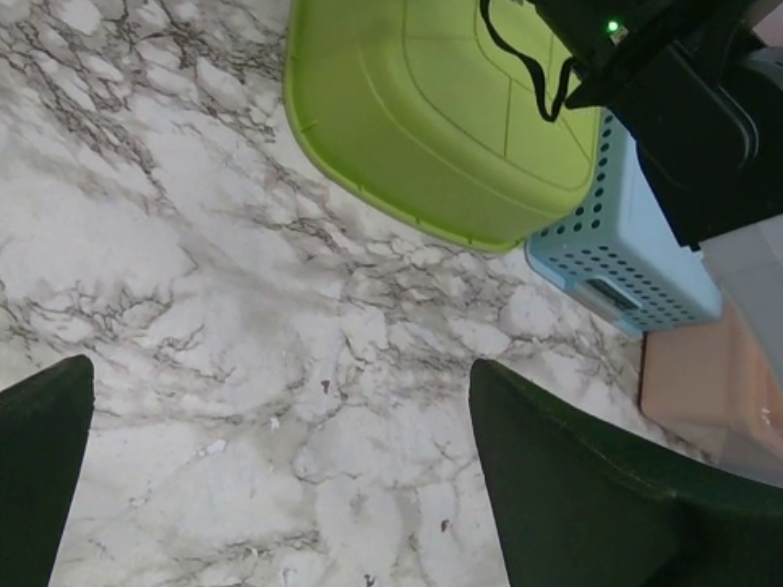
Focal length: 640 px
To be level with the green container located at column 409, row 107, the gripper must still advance 25.7 cm.
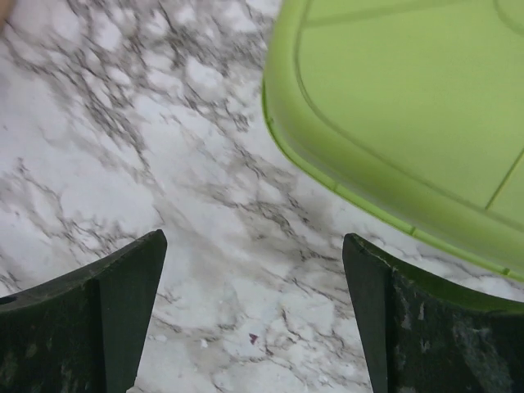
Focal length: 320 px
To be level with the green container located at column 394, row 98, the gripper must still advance 3.5 cm.
